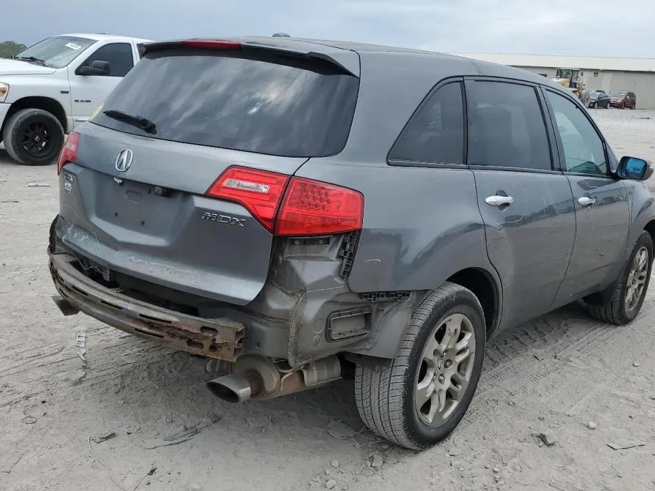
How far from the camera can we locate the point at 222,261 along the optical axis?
2.77 m

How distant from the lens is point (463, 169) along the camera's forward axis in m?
3.41

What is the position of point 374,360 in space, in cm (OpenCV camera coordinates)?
(21, 51, 307)

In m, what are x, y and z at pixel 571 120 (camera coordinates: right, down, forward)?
(1.59, -0.82, 4.53)

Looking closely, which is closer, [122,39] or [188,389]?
[188,389]

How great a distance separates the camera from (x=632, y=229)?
506cm

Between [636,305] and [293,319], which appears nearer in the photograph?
[293,319]

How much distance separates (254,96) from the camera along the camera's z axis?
303 cm

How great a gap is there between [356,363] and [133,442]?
1.14m

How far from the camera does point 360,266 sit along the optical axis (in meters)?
2.82

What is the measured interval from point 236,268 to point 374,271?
22.4 inches

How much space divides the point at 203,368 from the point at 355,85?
1.94m

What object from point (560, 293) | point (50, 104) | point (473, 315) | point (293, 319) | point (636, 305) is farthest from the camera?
point (50, 104)

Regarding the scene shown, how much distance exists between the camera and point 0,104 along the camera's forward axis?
32.4 feet

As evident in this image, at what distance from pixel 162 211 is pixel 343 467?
1.44 meters

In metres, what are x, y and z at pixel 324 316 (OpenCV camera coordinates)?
(-0.01, 0.28, 2.78)

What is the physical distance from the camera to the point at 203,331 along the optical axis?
2762 mm

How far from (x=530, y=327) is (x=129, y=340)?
2938 millimetres

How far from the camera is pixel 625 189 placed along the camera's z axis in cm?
495

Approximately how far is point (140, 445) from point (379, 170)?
1.71 metres

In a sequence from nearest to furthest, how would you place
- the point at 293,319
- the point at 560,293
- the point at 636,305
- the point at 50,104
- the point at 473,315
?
the point at 293,319, the point at 473,315, the point at 560,293, the point at 636,305, the point at 50,104

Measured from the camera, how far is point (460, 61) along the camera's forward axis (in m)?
3.76

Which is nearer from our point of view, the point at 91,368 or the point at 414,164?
the point at 414,164
